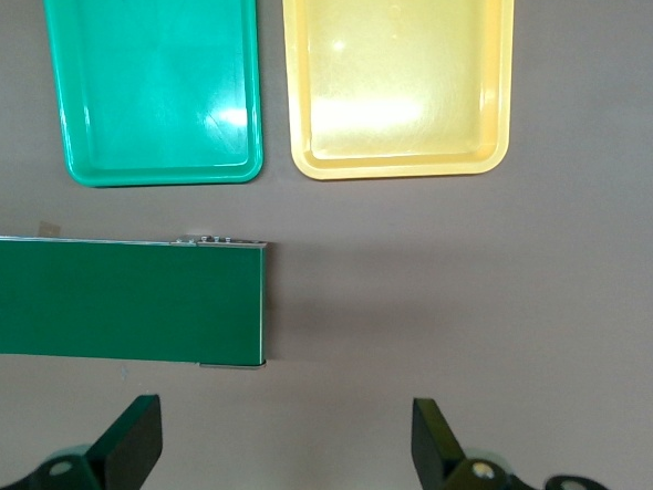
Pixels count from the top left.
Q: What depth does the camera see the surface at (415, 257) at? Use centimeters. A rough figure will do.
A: 57 cm
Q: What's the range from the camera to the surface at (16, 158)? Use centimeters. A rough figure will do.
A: 56 cm
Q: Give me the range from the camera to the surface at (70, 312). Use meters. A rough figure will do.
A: 0.52 m
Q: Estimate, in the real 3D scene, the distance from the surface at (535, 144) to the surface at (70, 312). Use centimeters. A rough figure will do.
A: 62 cm
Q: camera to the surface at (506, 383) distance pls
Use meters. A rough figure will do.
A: 0.60 m
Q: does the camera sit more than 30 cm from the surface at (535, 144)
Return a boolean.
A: true
